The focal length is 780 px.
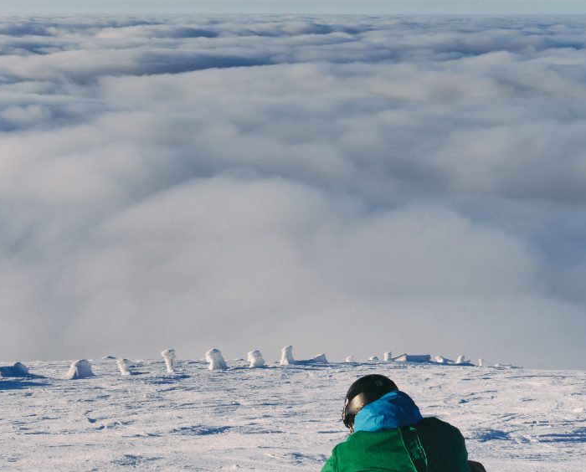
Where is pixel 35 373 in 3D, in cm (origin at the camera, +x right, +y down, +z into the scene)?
(-420, 226, 1262)

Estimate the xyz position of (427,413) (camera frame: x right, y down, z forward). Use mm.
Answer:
(1670, 2226, 9769)

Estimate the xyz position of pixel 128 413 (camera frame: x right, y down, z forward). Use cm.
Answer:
(-207, 225, 977)

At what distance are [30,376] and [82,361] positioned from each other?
2.99 feet

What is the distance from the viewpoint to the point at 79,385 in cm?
1168

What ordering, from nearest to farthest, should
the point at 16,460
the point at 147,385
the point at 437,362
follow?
the point at 16,460, the point at 147,385, the point at 437,362

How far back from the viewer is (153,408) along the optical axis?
10093mm

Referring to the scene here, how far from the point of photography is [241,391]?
37.6 ft

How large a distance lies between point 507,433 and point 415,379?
12.3ft

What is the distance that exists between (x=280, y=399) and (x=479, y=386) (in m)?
3.08

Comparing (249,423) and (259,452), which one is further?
(249,423)

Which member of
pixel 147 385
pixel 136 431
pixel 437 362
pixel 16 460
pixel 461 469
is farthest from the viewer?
pixel 437 362

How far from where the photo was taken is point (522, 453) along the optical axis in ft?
25.4

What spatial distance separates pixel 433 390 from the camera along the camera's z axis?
11.5m

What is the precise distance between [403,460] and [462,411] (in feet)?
24.0

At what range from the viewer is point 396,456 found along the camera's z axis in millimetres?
3064

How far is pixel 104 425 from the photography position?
908 centimetres

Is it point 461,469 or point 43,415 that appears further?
point 43,415

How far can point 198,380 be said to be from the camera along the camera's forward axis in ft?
40.0

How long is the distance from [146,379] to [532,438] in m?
6.13

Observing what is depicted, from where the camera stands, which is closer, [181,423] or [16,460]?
[16,460]

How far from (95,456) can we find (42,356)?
60745 mm

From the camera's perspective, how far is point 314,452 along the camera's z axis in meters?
7.55
